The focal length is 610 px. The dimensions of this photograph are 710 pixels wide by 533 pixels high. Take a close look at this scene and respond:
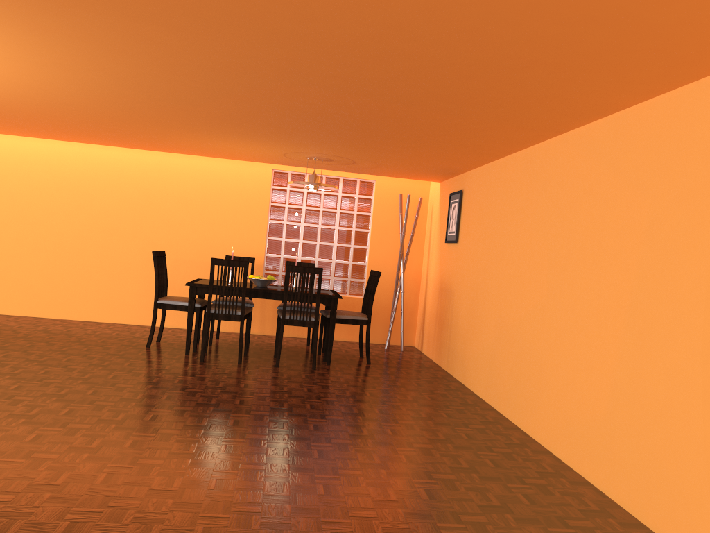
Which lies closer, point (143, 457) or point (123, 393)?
point (143, 457)

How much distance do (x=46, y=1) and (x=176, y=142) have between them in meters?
3.03

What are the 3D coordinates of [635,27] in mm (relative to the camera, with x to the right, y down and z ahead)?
(859, -731, 1883)

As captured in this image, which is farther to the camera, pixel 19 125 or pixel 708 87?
pixel 19 125

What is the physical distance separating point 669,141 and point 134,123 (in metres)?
3.47

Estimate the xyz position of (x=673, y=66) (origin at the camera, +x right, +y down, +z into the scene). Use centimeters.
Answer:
(114, -71, 220)

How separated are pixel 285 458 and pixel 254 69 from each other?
174 centimetres

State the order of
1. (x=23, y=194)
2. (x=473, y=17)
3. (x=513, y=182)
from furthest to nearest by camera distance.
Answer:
(x=23, y=194), (x=513, y=182), (x=473, y=17)

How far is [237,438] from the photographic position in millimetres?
2970

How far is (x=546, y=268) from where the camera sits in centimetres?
349

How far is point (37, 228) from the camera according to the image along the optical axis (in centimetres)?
610

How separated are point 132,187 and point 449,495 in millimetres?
4847

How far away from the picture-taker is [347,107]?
3304 millimetres

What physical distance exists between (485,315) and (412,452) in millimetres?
1664

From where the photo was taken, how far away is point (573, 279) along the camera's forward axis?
10.3ft

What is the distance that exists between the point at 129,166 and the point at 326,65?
4197 millimetres

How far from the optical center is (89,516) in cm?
202

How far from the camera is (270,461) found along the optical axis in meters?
2.69

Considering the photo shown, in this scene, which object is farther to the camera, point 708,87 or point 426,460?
point 426,460

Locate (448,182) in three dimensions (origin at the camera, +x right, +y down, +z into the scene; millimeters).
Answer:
(885, -787, 5790)

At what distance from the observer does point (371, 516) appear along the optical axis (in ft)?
7.32

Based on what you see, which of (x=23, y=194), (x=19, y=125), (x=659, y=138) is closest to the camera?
(x=659, y=138)

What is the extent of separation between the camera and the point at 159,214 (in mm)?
6226
